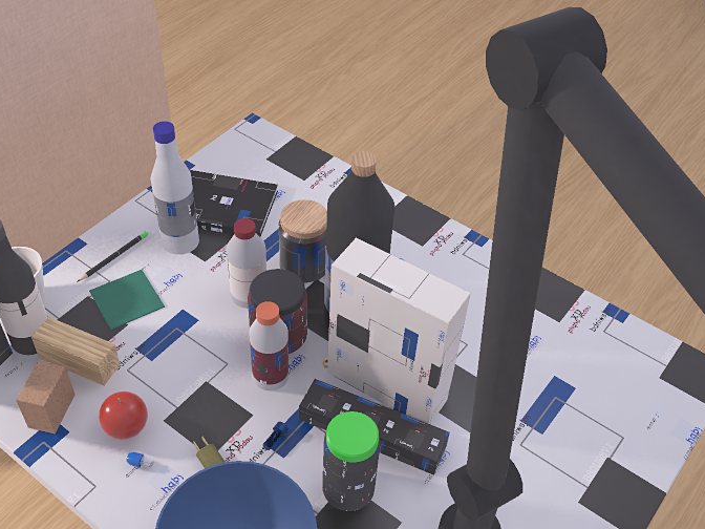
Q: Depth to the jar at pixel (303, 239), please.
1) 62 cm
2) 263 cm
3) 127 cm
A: 3) 127 cm
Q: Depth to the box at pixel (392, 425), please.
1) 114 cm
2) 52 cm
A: 1) 114 cm
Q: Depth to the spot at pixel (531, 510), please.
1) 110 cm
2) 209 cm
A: 1) 110 cm
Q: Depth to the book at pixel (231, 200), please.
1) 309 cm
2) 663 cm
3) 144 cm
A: 3) 144 cm
